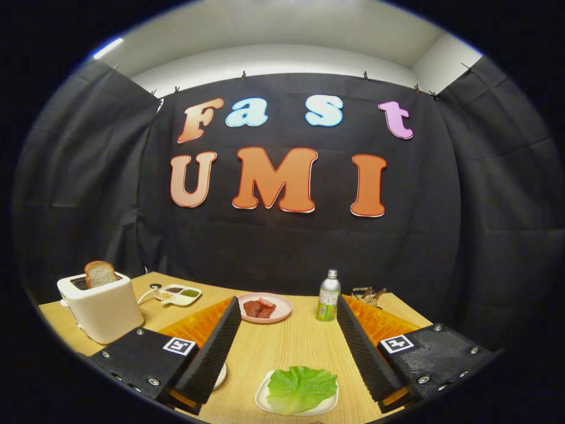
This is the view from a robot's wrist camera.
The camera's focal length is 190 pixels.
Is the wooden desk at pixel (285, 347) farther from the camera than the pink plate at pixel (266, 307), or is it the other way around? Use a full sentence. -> Seen from the camera, of the wooden desk at pixel (285, 347) and the pink plate at pixel (266, 307) the further one is the pink plate.
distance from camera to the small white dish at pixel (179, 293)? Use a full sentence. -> The range from the camera to the small white dish at pixel (179, 293) is 23.0 in.
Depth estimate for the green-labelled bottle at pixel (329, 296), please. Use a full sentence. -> The green-labelled bottle at pixel (329, 296) is at a depth of 19.0 in.
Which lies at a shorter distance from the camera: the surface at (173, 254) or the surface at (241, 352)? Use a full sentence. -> Between the surface at (241, 352) and the surface at (173, 254), the nearer to the camera turns out to be the surface at (241, 352).
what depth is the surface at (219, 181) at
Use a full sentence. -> Looking through the camera, the surface at (219, 181) is about 36.0 in away.
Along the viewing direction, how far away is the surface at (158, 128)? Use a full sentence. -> Measured from the camera, the surface at (158, 128) is 40.5 in away.
